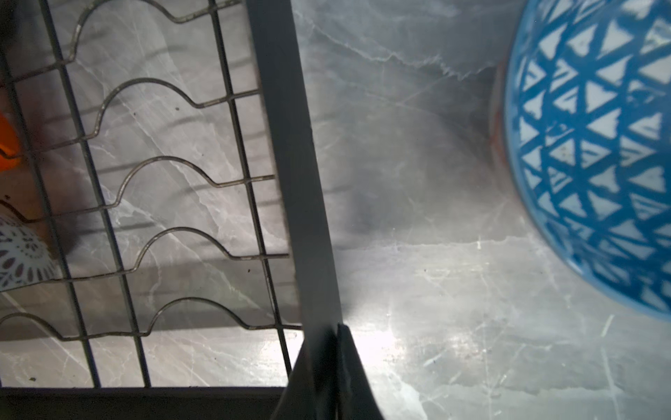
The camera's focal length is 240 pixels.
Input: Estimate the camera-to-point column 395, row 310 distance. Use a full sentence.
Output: Measured from the camera, point column 395, row 310 is 0.134 metres away.
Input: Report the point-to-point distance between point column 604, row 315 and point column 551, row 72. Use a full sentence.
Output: The actual distance between point column 604, row 315 and point column 551, row 72 is close to 0.113 metres.
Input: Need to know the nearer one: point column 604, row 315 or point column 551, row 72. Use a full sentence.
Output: The nearer to the camera, of point column 604, row 315 and point column 551, row 72, is point column 551, row 72.
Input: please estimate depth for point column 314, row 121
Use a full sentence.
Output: Measured from the camera, point column 314, row 121 is 0.127 metres away.
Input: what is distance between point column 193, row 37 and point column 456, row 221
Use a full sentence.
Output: The direct distance between point column 193, row 37 and point column 456, row 221 works out to 0.171 metres.
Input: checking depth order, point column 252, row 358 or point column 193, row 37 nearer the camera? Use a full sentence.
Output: Of point column 252, row 358 and point column 193, row 37, the shallower in depth is point column 193, row 37.
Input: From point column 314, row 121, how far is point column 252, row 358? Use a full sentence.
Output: Point column 314, row 121 and point column 252, row 358 sit about 0.146 metres from each other.
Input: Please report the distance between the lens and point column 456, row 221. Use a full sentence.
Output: Along the camera's viewing axis, point column 456, row 221 is 0.122 metres out.
